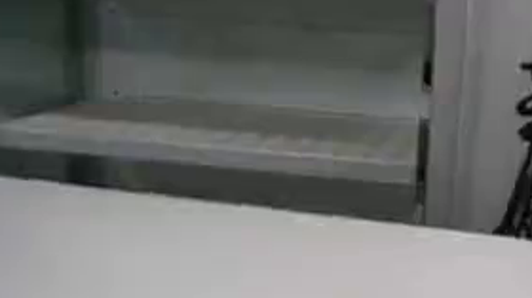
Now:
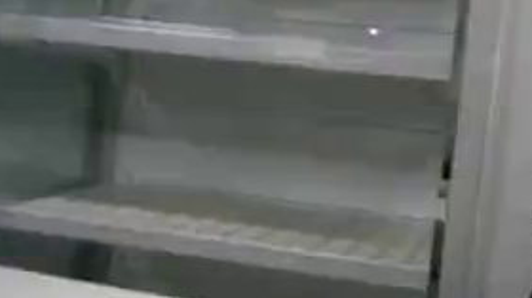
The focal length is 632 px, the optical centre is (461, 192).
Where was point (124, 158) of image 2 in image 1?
[105, 72]
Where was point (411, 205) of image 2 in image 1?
[395, 106]
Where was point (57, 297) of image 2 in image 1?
[71, 201]
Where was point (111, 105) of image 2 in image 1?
[86, 19]
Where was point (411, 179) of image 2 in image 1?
[392, 80]
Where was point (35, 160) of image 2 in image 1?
[18, 79]
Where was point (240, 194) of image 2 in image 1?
[226, 104]
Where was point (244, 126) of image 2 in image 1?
[223, 35]
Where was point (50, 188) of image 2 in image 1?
[37, 107]
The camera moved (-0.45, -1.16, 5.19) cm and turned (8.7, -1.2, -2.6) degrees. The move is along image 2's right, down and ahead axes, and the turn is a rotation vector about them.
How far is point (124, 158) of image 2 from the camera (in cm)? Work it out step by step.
Match in image 1: (105, 72)
Lens distortion: small
With the camera's turn undone = (105, 72) rotated by (-8.7, 1.2, 2.6) degrees = (132, 155)
Shift in x = 132 - 124 = 8 px, too small to triangulate
Estimated depth ≈ 155.2 cm
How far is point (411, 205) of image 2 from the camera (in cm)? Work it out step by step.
Match in image 1: (395, 106)
Lens distortion: small
With the camera's turn undone = (395, 106) rotated by (-8.7, 1.2, 2.6) degrees = (411, 200)
Shift in y = 200 - 205 = -5 px, too small to triangulate
Estimated depth ≈ 147.0 cm
